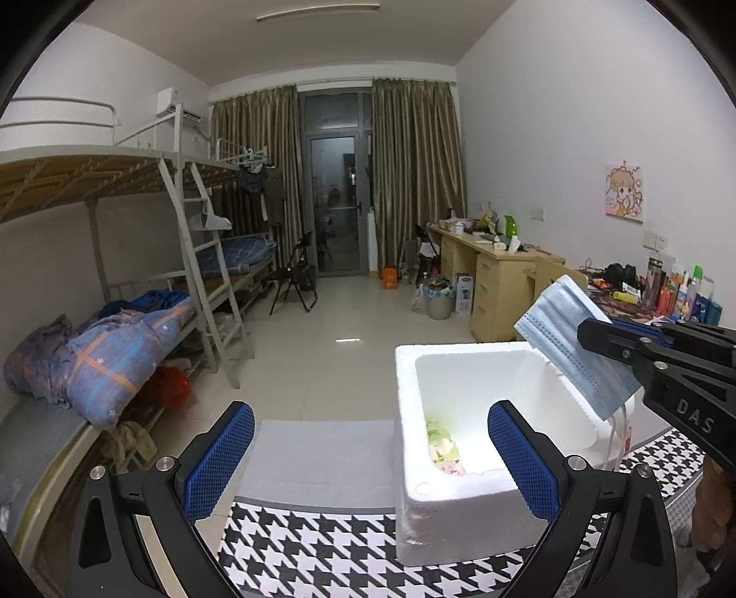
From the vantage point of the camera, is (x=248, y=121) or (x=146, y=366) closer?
(x=146, y=366)

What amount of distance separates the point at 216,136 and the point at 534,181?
3833 mm

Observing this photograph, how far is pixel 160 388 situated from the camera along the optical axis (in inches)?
49.53

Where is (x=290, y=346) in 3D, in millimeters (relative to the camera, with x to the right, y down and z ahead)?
(-625, 203, 2183)

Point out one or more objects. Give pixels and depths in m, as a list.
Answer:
- houndstooth cloth [322, 552]: 0.220 m

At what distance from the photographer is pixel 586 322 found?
0.427 feet

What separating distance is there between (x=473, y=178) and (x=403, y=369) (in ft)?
11.44

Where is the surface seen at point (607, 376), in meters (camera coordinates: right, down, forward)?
(0.147, 0.035, 0.127)

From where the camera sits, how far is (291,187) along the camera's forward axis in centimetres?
322.5

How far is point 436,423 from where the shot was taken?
315mm

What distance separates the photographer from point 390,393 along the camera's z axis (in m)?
1.64

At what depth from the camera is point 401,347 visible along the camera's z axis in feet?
0.96

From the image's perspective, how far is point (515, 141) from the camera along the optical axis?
1913 mm

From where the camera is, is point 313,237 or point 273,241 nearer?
point 273,241

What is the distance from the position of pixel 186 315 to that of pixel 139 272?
3.948 ft

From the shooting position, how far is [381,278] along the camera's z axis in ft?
11.94

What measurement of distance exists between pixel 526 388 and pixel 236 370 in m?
1.96

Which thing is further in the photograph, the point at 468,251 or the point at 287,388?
the point at 468,251
